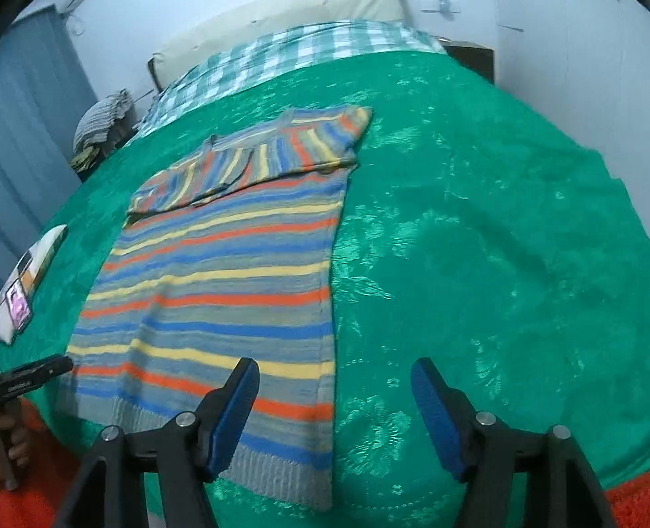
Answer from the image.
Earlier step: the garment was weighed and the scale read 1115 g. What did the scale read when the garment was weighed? 1115 g
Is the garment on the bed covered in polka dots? No, the garment on the bed has stripes.
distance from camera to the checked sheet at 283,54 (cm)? 107.8
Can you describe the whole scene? A bed with a shiny patterned cover fills most of the view, with a knitted top laid on it and its sleeves folded across. A checked cloth lies at the far end of the bed, and a curtain hangs on the left. Gripper jaws reach in from the bottom, and part of another gripper held by a hand shows at the left edge.
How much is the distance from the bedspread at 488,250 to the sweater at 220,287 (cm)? 22.0
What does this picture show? A garment lies spread out on a bed with a shiny cover, with black and blue gripper jaws in the foreground.
